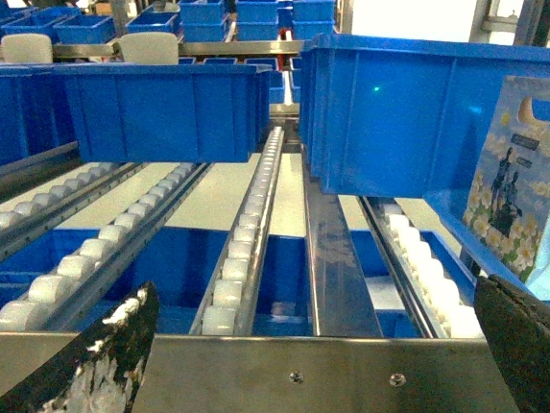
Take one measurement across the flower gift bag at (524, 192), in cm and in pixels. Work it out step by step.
Physical size ≈ 15.9 cm
Endpoints: (524, 78), (524, 281)
Size in pixels = 281 − 78 = 203 px
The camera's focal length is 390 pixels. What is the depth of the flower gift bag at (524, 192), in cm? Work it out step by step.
Depth = focal length × physical size ÷ size in pixels = 390 × 15.9 ÷ 203 = 30.5 cm
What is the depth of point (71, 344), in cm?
7.5
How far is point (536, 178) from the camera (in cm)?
27.7
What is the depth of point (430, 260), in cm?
34.5
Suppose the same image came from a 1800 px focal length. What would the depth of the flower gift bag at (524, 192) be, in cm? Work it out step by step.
Depth = focal length × physical size ÷ size in pixels = 1800 × 15.9 ÷ 203 = 141.0 cm
